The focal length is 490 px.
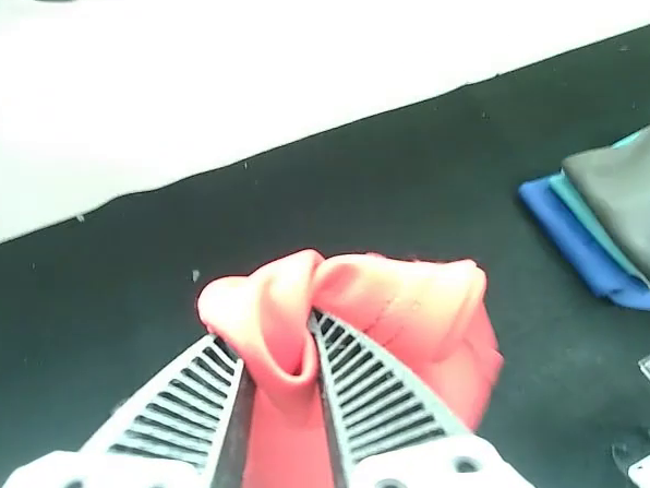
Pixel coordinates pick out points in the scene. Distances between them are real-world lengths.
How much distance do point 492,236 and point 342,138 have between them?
25.4 centimetres

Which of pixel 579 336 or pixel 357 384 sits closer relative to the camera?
pixel 357 384

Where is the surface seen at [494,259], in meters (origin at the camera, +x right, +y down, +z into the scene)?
(0.176, 0.016, 0.517)

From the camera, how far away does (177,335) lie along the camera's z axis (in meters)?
0.501

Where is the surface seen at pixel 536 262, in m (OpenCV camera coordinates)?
(0.215, 0.019, 0.509)

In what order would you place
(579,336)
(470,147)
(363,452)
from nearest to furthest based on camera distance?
(363,452) → (579,336) → (470,147)

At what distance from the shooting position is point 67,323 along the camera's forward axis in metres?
0.526

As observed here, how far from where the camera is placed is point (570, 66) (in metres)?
0.735

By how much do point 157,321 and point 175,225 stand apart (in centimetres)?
13.8

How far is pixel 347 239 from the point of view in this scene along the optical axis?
0.558 metres

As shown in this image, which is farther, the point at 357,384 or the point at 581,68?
the point at 581,68

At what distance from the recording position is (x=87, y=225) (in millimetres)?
625

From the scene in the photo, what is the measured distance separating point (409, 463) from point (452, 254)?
467mm

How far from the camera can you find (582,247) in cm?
50.8

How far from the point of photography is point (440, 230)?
551 mm

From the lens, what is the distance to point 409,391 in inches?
3.75

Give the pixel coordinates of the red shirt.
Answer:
(366,311)

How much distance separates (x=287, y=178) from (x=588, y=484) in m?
0.449
